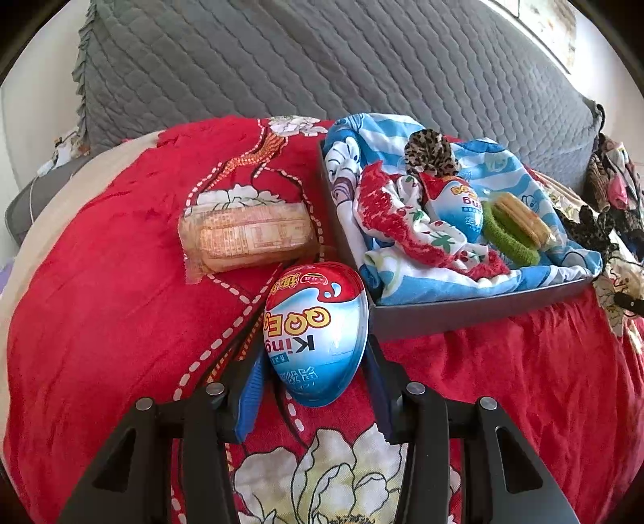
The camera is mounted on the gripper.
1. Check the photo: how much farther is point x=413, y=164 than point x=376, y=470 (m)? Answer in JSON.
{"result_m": 0.093}
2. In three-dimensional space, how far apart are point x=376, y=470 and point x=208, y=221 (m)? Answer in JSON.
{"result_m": 0.175}
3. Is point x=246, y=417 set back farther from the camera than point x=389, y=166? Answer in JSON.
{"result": false}
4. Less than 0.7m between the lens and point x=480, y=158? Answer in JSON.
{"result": true}
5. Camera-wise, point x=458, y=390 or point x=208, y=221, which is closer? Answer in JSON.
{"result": "point x=458, y=390"}
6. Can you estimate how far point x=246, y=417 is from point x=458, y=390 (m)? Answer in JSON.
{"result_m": 0.119}
